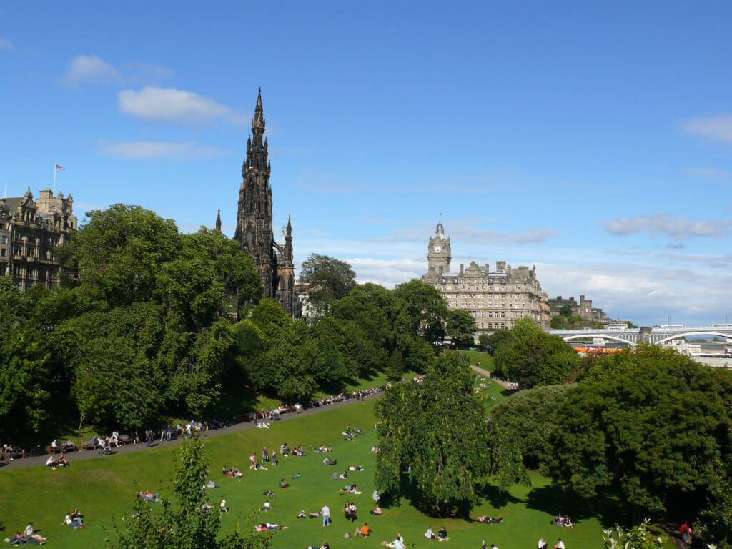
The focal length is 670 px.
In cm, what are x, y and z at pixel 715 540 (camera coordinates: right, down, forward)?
(1652, 1260, 3164)

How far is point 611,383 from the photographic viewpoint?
129 ft

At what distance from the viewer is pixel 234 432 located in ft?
182

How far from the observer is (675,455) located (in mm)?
34375

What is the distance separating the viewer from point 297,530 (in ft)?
117

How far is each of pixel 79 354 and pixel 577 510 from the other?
3732 cm

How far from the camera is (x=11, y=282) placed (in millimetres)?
55219

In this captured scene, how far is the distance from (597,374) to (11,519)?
4264 cm

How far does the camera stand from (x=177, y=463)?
68.8 ft

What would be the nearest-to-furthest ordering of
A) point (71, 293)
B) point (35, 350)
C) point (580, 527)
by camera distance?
1. point (580, 527)
2. point (35, 350)
3. point (71, 293)

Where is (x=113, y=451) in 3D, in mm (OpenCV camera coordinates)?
(-17216, 12054, 45562)

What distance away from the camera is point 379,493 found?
41.7 m

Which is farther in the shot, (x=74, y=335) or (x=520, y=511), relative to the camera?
(x=74, y=335)

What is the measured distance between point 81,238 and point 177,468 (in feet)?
146

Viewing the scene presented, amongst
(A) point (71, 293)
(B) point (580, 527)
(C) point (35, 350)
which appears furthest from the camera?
(A) point (71, 293)

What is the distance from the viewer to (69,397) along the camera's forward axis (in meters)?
49.1

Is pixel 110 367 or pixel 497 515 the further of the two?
pixel 110 367

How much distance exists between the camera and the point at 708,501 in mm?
32750

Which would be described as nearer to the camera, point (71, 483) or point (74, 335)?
point (71, 483)

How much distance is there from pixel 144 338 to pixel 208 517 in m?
35.3

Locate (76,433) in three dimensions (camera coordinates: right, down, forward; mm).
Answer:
(-20943, 11520, 48438)

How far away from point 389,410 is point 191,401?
66.7 ft

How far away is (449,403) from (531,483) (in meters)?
11.2
